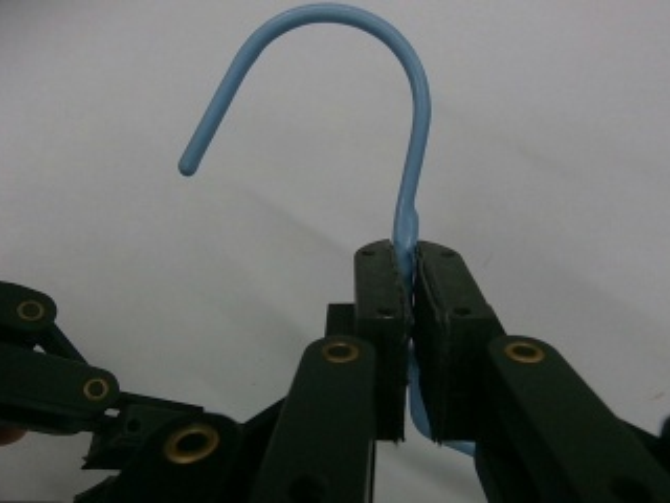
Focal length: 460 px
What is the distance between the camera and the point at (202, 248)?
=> Maybe 19.4 cm.
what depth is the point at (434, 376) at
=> About 7.7 cm.
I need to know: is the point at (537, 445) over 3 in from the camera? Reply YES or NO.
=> NO
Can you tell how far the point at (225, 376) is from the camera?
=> I'd say 17.0 cm.
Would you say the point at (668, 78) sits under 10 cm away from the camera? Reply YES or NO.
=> NO
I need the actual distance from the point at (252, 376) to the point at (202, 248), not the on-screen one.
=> They're about 5.9 cm apart.
